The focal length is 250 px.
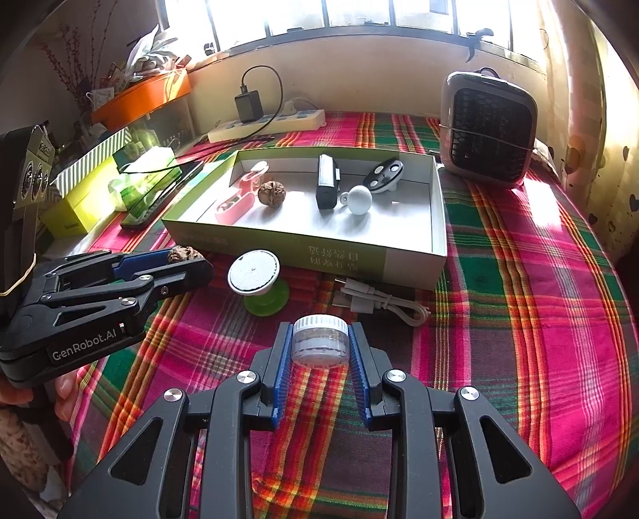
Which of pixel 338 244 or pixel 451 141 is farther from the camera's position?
pixel 451 141

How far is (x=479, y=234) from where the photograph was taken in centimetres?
18.6

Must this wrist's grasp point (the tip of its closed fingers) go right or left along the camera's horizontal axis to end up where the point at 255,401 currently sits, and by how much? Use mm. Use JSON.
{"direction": "left", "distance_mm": 22}

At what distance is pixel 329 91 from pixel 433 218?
1.445 feet

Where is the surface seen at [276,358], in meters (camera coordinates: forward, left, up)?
(0.090, 0.016, -0.035)

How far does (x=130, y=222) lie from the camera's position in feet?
0.929

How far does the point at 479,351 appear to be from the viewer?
12.3 centimetres

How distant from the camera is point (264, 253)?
0.155 meters

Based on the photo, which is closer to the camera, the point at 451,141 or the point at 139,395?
the point at 139,395

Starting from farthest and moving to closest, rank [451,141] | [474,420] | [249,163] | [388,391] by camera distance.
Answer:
[249,163] → [451,141] → [388,391] → [474,420]

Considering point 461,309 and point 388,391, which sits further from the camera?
point 461,309

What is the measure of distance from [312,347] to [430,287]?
0.097m

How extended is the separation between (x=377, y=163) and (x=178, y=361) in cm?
26.1

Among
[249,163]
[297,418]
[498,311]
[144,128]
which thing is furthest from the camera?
[144,128]

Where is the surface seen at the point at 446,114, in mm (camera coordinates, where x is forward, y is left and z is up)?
(208, -144, 172)

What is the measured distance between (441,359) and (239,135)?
51.4cm

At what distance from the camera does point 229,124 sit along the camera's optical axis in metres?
0.464

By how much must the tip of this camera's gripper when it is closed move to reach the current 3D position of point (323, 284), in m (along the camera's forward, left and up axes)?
(0.044, -0.003, 0.024)

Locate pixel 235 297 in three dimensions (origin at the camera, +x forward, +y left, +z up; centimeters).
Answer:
(17.6, 6.1, -2.2)

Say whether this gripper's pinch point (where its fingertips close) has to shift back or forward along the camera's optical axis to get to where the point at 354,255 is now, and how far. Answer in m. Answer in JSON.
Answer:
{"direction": "forward", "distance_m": 0.024}

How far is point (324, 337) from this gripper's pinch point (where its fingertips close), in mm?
25

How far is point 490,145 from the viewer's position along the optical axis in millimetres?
195

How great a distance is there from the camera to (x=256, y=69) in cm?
42.4

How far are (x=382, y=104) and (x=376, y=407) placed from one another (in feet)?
1.867

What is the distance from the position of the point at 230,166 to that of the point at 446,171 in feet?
0.892

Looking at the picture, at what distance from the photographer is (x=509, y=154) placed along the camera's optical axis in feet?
0.614

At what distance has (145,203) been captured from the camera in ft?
1.076
